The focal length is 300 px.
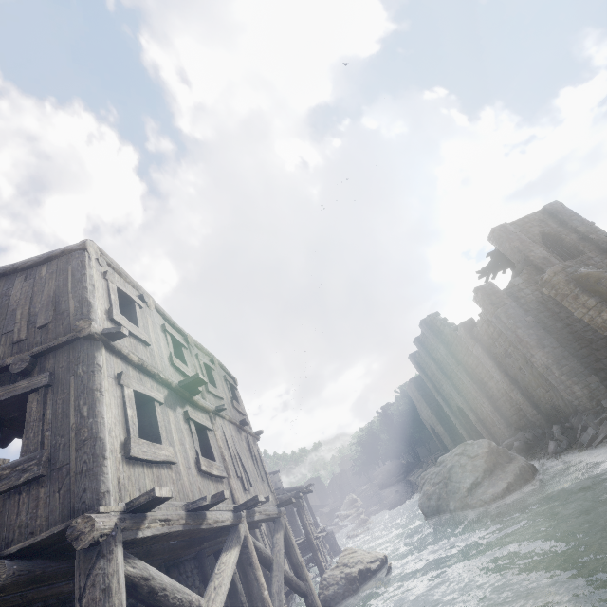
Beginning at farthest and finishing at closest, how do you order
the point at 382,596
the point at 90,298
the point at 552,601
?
the point at 382,596 > the point at 552,601 > the point at 90,298

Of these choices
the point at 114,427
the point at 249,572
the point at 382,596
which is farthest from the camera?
the point at 382,596

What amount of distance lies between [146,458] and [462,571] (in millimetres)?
13698

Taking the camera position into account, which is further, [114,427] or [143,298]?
[143,298]

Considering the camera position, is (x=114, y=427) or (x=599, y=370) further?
(x=599, y=370)

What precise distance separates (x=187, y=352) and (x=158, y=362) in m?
2.54

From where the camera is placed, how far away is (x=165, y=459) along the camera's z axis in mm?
5195

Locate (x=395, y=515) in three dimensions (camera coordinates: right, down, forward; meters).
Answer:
(9.92, 22.98, 32.91)

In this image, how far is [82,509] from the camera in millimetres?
3482

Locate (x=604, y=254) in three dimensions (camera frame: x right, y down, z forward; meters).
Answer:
(21.07, -3.42, 21.23)

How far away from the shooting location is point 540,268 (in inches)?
837

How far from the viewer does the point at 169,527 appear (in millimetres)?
4434

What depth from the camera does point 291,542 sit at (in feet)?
34.3

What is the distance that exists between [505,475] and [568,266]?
37.1 feet

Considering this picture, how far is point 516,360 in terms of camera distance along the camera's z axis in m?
21.0

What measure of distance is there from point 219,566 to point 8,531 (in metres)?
3.47

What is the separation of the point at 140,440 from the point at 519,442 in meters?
25.5

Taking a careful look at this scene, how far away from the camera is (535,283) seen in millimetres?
20828

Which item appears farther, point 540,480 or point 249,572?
point 540,480

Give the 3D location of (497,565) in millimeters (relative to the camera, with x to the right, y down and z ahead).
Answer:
(6910, 9343, 10812)

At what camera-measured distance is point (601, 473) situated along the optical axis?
12844 millimetres

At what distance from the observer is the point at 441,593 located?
36.0 feet

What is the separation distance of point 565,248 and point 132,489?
97.4ft
